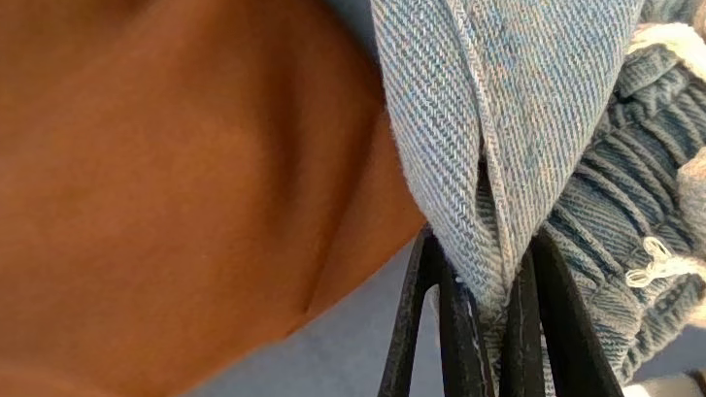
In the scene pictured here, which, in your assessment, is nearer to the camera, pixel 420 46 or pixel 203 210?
pixel 420 46

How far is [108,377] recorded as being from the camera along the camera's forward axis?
7.47 inches

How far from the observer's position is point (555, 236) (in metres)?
0.138

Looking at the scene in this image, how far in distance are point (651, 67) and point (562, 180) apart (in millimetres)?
49

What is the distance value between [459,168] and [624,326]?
0.062 metres

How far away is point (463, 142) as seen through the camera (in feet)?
0.337

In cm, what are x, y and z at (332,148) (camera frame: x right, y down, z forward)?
(-0.6, -1.6, 21.2)

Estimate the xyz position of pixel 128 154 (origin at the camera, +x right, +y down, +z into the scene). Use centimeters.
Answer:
(-6.6, -1.2, 19.9)

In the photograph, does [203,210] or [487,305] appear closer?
[487,305]

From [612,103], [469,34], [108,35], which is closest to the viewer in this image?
[469,34]

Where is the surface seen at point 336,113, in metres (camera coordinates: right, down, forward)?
(-0.005, -0.028, 0.215)

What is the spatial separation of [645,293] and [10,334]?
170mm

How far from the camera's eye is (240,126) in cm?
20.5

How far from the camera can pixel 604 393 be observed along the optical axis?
0.270 ft

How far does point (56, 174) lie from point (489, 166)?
141 mm

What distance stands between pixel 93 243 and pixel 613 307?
0.144 metres

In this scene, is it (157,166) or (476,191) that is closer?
(476,191)

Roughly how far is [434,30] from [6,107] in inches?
6.06

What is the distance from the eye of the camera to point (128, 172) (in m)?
0.198

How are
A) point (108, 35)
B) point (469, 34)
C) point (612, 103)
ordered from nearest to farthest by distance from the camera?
point (469, 34) → point (612, 103) → point (108, 35)

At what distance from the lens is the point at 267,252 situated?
0.203m

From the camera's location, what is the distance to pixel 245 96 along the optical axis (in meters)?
0.207

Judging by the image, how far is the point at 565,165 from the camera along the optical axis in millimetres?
112
